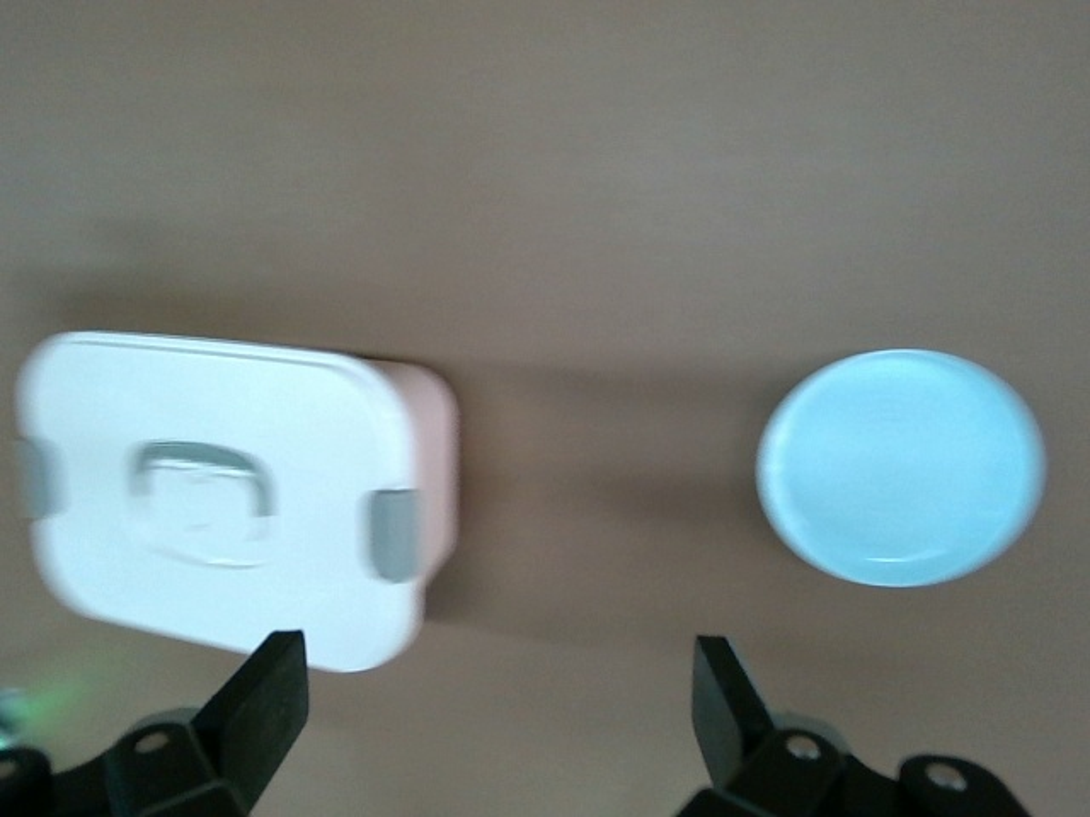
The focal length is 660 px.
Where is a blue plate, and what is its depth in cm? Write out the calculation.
Pixel: (900, 467)
Edges: (757, 468), (1046, 468)
Size in the image = 1046 - 757 = 289 px
Real size ≈ 20.5 cm
Depth = focal length * real size / size in the image = 660 * 20.5 / 289 = 46.8 cm
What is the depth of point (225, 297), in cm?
62.6
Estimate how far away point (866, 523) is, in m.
0.512
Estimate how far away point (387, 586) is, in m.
0.457
